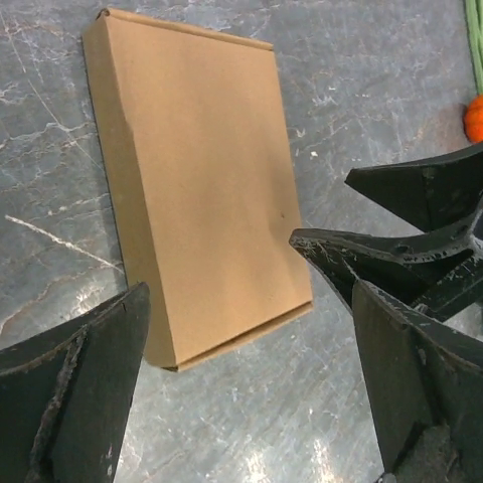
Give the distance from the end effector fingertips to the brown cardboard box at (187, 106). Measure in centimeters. approx. 13.8 cm
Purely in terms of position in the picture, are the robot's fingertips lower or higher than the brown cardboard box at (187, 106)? lower
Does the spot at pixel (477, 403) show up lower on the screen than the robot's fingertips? yes
